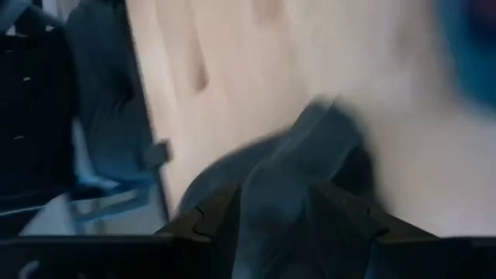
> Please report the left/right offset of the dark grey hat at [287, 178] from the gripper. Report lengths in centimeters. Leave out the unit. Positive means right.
1.5
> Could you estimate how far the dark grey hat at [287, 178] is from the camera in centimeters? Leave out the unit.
16.8
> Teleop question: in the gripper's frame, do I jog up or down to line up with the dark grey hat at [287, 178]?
down
